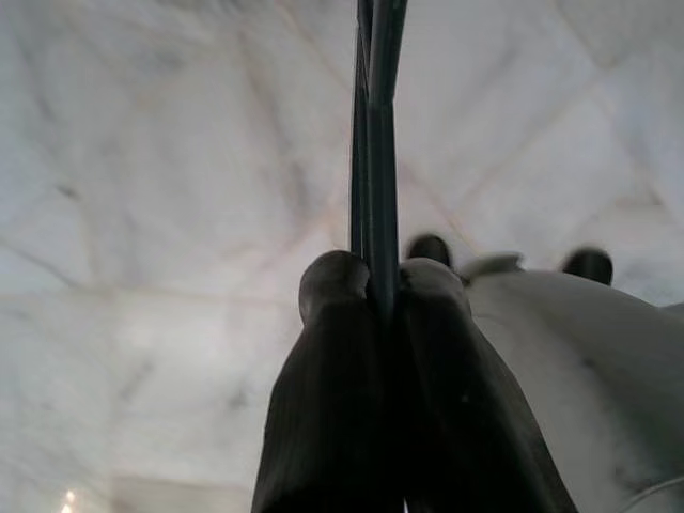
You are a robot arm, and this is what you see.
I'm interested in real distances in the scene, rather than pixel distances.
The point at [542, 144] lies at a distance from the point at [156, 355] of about 0.66 meters.
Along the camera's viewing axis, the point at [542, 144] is 0.60 meters out.
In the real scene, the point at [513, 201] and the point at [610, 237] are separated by 0.15 meters, point to point.
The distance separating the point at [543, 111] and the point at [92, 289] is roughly 0.72 meters.
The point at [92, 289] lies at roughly 0.68 meters from the camera.
